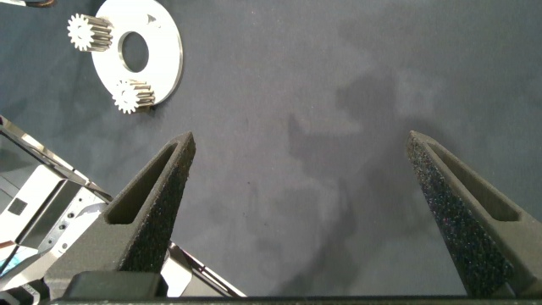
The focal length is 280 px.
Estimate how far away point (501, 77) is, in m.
0.245
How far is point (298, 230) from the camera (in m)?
0.346
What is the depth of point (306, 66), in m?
0.295
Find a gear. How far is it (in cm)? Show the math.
Pixel: (89, 29)
Edge pixels: (69, 32), (110, 32)
Span in pixels = 110 − 69 = 41 px
Real span ≈ 4.8 cm
Distance from the camera = focal length × real span / span in pixels = 280 × 4.8 / 41 = 32.8 cm
